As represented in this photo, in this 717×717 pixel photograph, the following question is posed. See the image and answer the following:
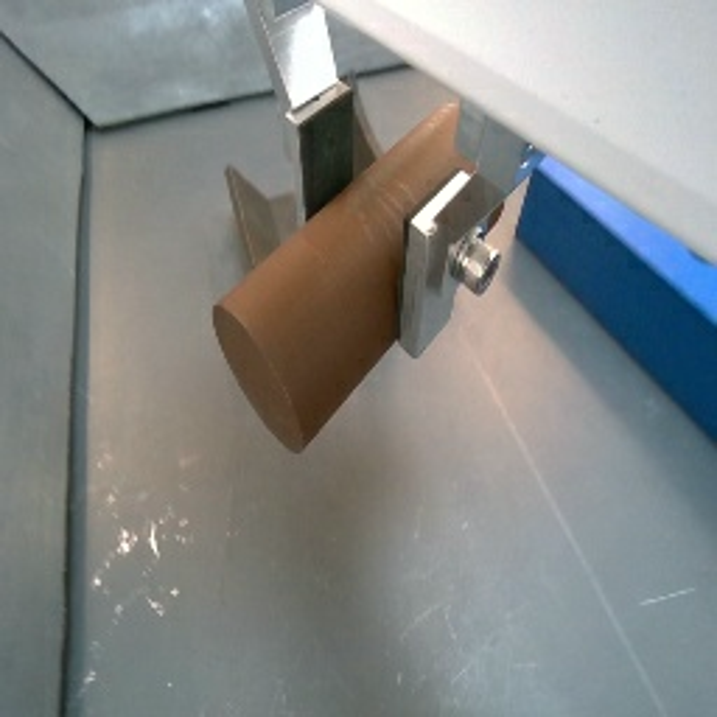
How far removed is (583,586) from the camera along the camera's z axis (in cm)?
21.9

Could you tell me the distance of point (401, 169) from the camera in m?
0.132

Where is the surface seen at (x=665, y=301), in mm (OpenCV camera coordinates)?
(189, -26, 259)

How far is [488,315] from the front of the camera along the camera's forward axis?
310 millimetres

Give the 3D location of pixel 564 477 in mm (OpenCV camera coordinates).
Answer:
(122, 51, 248)

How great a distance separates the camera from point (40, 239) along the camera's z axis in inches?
12.21

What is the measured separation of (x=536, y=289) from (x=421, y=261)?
9.69 inches

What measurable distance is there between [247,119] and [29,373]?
0.278 metres

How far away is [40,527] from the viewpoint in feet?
0.707

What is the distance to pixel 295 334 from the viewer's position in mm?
110

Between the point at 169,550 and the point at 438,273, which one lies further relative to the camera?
the point at 169,550

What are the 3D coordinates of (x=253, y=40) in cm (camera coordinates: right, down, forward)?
(-10.1, -24.8, 45.1)

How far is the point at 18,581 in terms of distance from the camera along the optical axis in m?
0.198

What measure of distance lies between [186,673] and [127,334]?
6.94 inches

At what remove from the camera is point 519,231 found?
345 millimetres

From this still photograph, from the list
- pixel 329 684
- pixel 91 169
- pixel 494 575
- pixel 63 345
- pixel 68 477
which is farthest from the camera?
pixel 91 169

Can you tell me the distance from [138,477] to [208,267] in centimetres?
13.4

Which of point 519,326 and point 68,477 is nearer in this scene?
point 68,477

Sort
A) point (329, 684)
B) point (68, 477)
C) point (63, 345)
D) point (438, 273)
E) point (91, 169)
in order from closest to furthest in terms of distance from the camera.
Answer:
point (438, 273) → point (329, 684) → point (68, 477) → point (63, 345) → point (91, 169)

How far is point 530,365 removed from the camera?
0.287 meters

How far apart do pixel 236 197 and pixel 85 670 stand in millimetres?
230

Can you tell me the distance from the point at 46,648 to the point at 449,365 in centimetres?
24.1
